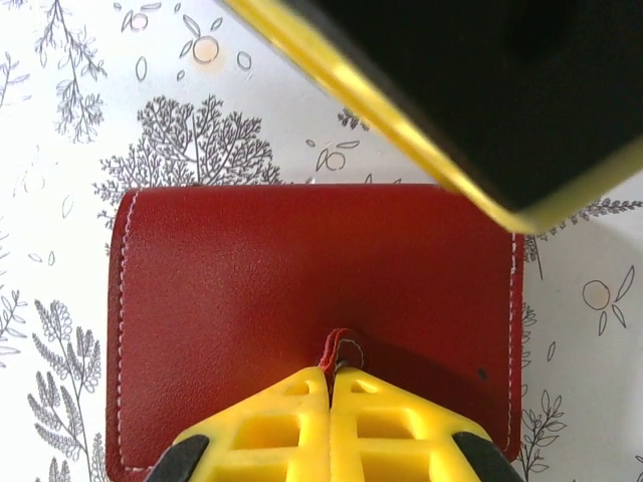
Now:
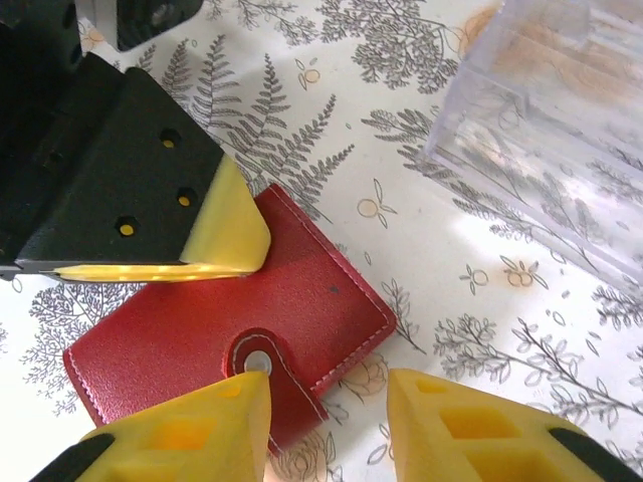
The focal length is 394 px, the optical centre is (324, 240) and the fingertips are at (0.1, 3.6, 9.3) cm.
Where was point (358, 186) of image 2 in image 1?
[608, 260]
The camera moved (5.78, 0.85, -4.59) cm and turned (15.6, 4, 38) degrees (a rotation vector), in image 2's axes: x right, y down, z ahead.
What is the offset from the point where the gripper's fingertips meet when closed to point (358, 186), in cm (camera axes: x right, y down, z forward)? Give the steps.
Same point in image 1: (608, 260)
Lens distortion: small
Without the rotation = (608, 260) rotated by (-15.6, -4, -38) degrees = (555, 195)
Parallax in x = 555 - 358 = 197 px
Pixels from centre = 555 - 324 = 231 px
Depth = (focal length * move right - pixels from centre * move ahead) / parallax = (394 * 5.78 - 231 * (-4.59)) / 197 = (2277.32 - (-1060.29)) / 197 = 3337.61 / 197 = 16.9 cm
Right of the camera = (x - centre x) * depth / focal length = (358 - 324) * 16.9 / 394 = 1.5 cm
Down from the camera = (y - centre y) * depth / focal length = (186 - 240) * 16.9 / 394 = -2.3 cm
From the fingertips = (right, down, depth) - fingertips = (1.5, -2.3, 16.9) - (0.1, 3.6, 9.3) = (1.4, -5.9, 7.6) cm
Would closing now pinch that exact spot? no
